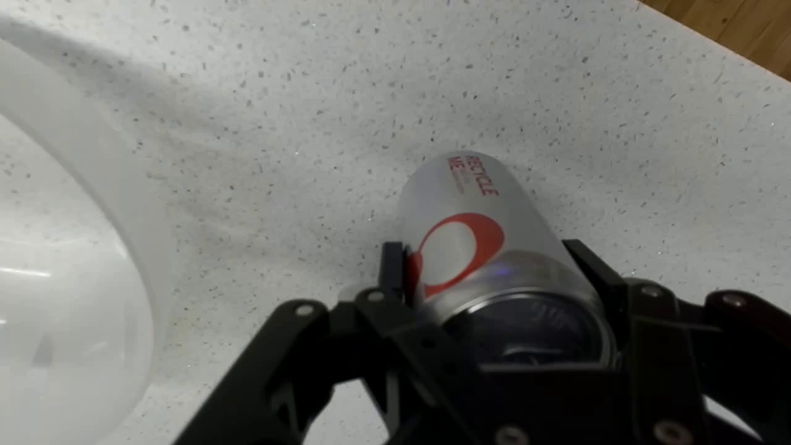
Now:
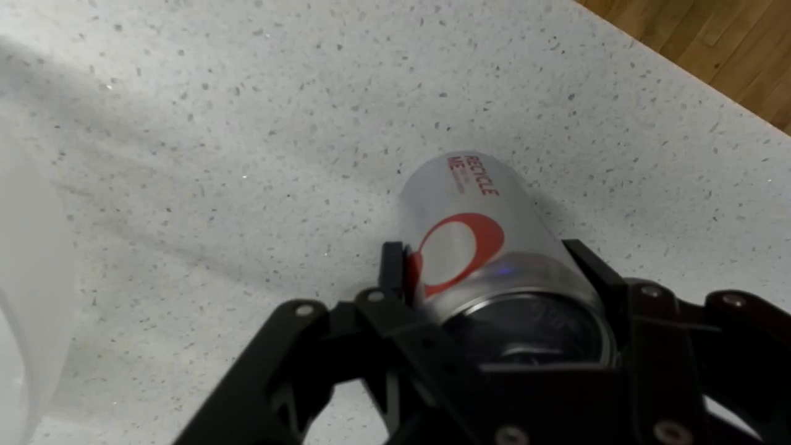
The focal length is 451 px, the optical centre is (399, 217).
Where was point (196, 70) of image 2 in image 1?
[252, 60]
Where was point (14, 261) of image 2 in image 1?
[138, 227]
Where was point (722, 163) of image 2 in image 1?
[727, 111]
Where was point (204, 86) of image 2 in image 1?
[260, 74]
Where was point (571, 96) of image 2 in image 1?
[584, 59]
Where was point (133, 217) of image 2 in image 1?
[202, 196]
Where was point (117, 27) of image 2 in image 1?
[185, 28]
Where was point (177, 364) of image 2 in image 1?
[242, 328]
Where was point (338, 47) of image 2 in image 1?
[376, 30]
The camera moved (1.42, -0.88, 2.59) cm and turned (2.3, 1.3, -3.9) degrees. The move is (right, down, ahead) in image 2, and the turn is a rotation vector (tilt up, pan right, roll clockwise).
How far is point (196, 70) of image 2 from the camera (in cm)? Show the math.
In image 1: (252, 60)
Lens distortion: small
Without the rotation = (252, 60) rotated by (-2.3, -1.3, 3.9) degrees = (253, 69)
Parallax in x = 253 − 196 = 57 px
Pixels from centre = 253 − 399 = -146 px
Depth = (focal length × move right − pixels from centre × move ahead) / parallax = (451 × 1.42 − (-146) × 2.59) / 57 = (640.42 − (-378.14)) / 57 = 1018.56 / 57 = 17.9 cm
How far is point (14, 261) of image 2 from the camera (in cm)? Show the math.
In image 1: (138, 227)
Lens distortion: small
Without the rotation = (138, 227) rotated by (-2.3, -1.3, 3.9) degrees = (123, 227)
Parallax in x = 123 − 14 = 109 px
Pixels from centre = 123 − 399 = -276 px
Depth = (focal length × move right − pixels from centre × move ahead) / parallax = (451 × 1.42 − (-276) × 2.59) / 109 = (640.42 − (-714.84)) / 109 = 1355.26 / 109 = 12.4 cm
